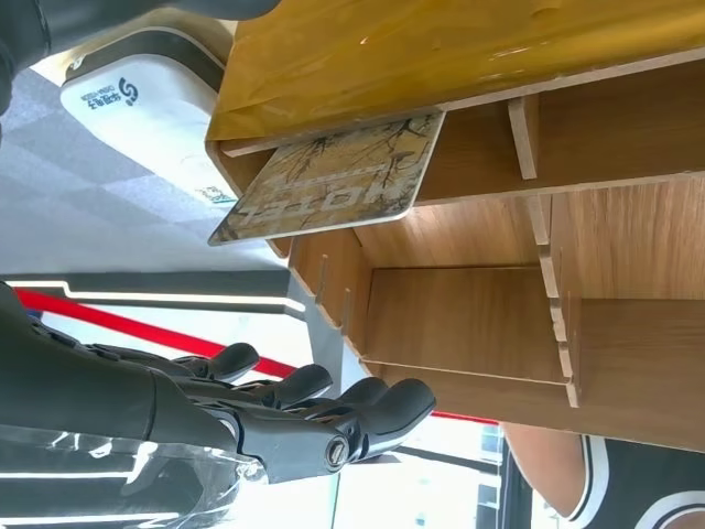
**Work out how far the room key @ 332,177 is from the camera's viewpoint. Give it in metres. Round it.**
Around 0.12 metres.

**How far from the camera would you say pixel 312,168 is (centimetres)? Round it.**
Pixel 312,168 sits about 13 centimetres away.

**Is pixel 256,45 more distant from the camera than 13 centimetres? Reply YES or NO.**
YES

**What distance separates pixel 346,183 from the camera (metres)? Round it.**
Close to 0.12 metres.

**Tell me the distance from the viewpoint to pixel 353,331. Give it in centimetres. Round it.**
Pixel 353,331 sits about 24 centimetres away.

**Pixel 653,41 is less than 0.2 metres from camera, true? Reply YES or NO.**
YES

